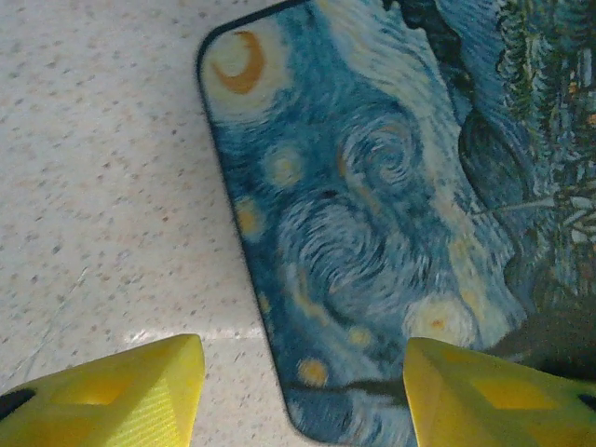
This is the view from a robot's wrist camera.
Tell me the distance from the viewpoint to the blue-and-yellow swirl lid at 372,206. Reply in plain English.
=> Maybe 5.2 in.
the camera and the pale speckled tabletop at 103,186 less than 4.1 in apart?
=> no
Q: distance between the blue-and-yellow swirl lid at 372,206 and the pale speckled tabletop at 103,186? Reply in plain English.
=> I'd say 5.3 in.
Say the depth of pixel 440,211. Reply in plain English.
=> Close to 4.9 in.
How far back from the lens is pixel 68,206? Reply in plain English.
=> Maybe 7.0 in.
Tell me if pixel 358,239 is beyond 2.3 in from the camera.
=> yes
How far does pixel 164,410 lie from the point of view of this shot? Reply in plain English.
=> Maybe 2.8 in.
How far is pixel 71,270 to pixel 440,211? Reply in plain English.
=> It's about 7.0 in.
